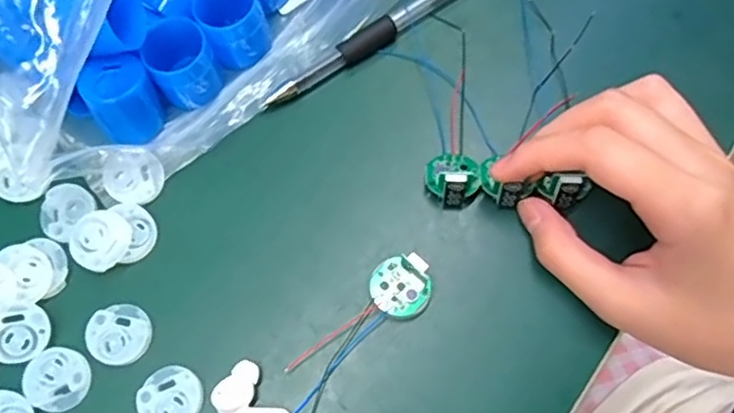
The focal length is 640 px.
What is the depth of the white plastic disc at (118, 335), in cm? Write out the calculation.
Edges: (84, 335), (152, 335)
Physical span: about 2.9 cm
Span in pixels = 152 - 84 = 68 px
Distance = focal length * physical span / span in pixels = 640 * 2.9 / 68 = 27.3 cm
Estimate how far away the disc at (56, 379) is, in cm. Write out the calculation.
Edges: (21, 379), (91, 379)
Physical span: about 2.9 cm
Span in pixels = 91 - 21 = 70 px
Distance = focal length * physical span / span in pixels = 640 * 2.9 / 70 = 26.5 cm
